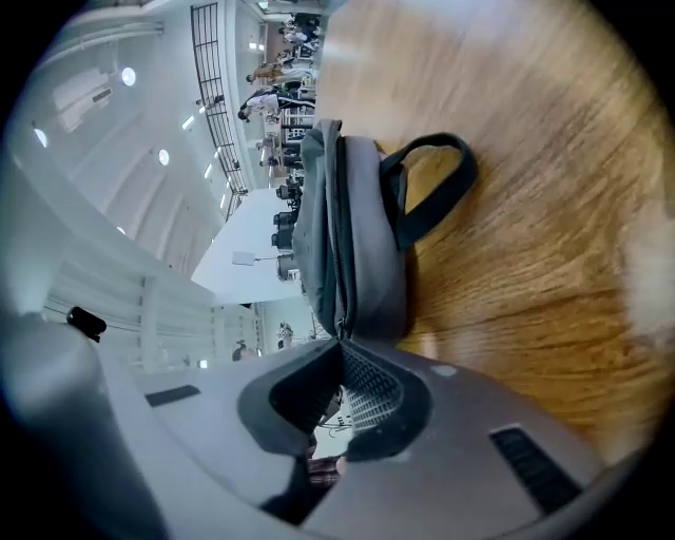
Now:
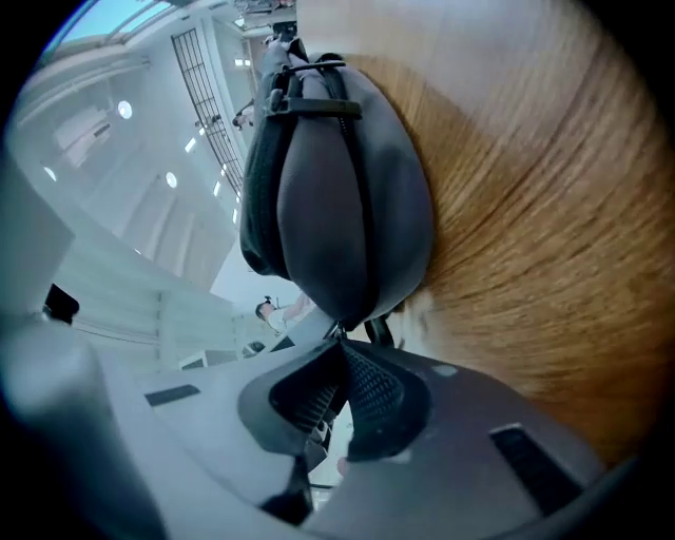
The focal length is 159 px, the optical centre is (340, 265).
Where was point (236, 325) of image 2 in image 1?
[215, 315]
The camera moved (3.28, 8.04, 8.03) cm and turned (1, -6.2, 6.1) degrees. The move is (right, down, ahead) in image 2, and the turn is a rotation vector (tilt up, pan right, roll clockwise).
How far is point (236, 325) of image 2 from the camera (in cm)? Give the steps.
Same point in image 1: (215, 315)
Lens distortion: too large to triangulate
Estimated depth ≈ 302.6 cm
